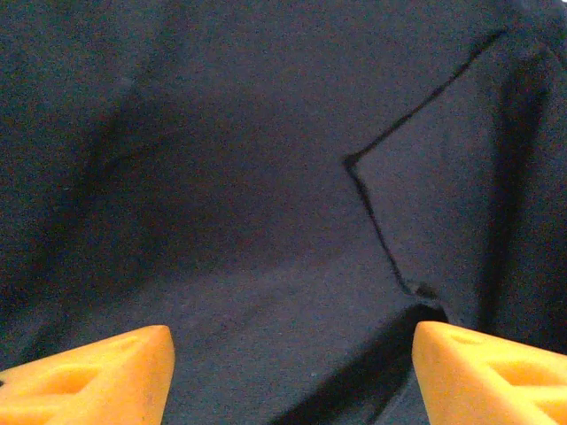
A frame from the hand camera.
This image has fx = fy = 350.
measured depth of point [488, 295] = 22.9 cm
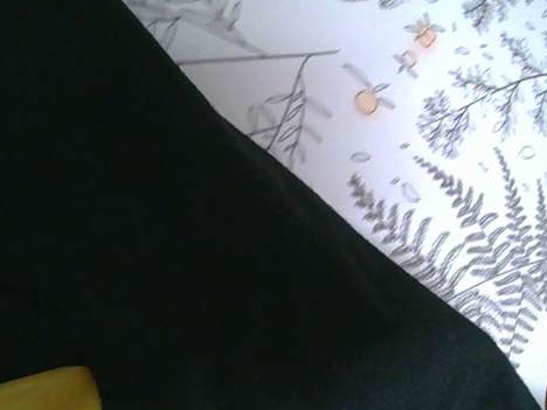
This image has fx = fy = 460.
measured depth of point [233, 199] = 11.5 cm
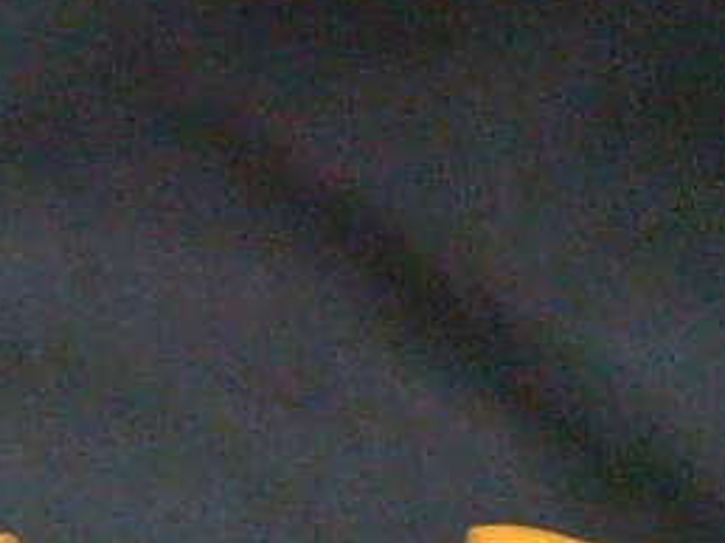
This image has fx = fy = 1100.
measured depth of point [54, 226] = 14.7 cm
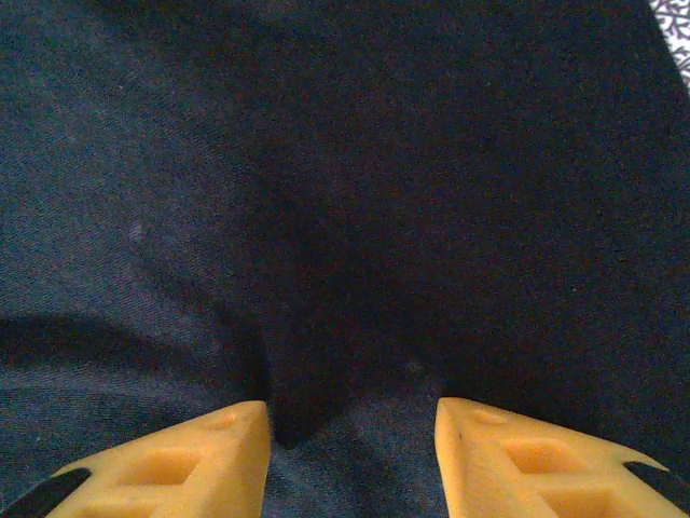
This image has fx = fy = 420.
measured depth of point [87, 207] = 10.2 cm
